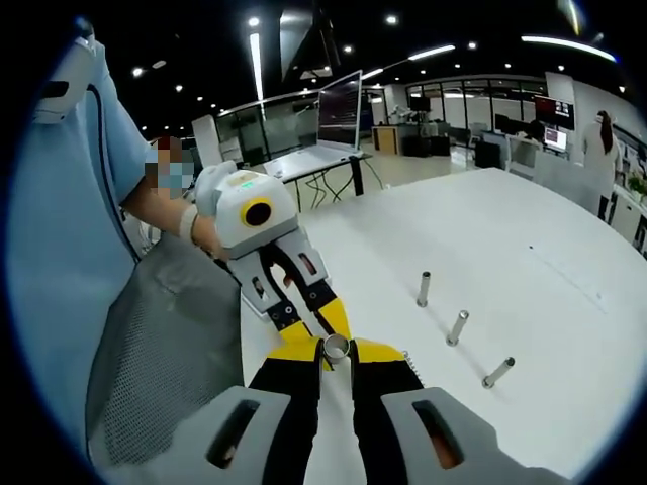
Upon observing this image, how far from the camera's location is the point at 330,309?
18.0 centimetres

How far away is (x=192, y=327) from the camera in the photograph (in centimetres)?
23.9

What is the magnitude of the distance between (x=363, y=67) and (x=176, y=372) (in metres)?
6.217

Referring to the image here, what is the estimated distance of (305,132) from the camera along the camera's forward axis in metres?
5.275

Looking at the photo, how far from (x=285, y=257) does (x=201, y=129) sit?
6.520 meters

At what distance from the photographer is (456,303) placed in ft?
0.885

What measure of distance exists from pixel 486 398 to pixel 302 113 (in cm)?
631.5

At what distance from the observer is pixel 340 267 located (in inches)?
15.37

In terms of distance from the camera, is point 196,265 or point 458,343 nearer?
point 458,343

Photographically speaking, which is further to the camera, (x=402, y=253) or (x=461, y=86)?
(x=461, y=86)

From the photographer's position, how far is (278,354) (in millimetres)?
87

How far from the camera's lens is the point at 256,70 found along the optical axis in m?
3.134

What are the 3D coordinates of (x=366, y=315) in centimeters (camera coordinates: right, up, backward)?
(4.8, -9.7, -29.0)

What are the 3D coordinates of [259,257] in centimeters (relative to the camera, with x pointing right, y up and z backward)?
(-6.2, -0.9, -17.5)

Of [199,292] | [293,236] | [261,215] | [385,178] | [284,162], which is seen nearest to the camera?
[261,215]

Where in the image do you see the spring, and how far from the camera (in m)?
(336, 349), 0.121 m

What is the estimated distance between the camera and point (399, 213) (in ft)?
1.745

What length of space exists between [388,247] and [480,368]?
28.7cm
